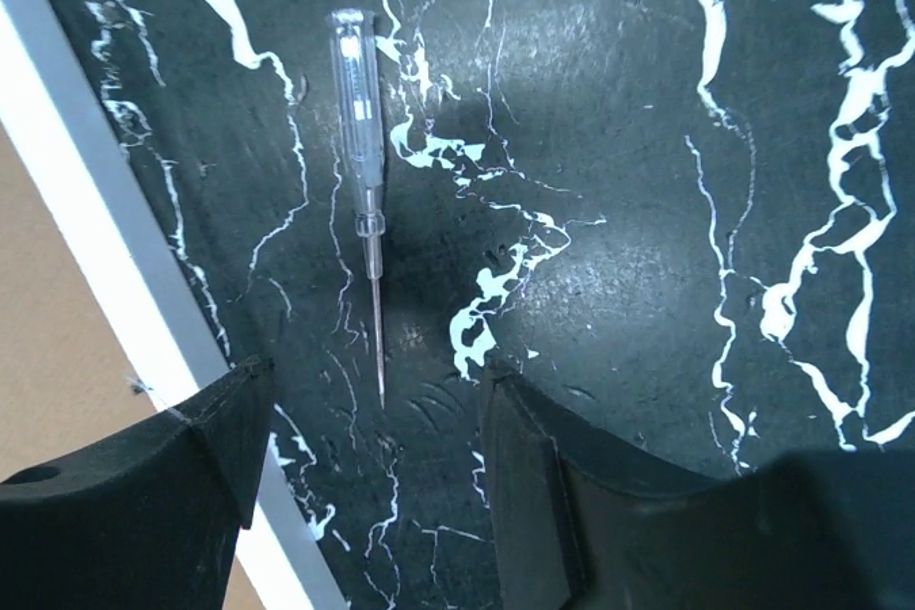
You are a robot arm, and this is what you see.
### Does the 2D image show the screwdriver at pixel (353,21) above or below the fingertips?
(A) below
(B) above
(B) above

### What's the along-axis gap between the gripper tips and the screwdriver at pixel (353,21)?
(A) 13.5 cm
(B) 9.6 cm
(B) 9.6 cm

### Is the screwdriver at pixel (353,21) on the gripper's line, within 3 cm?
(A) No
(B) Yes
(A) No

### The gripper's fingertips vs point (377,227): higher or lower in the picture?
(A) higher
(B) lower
(B) lower

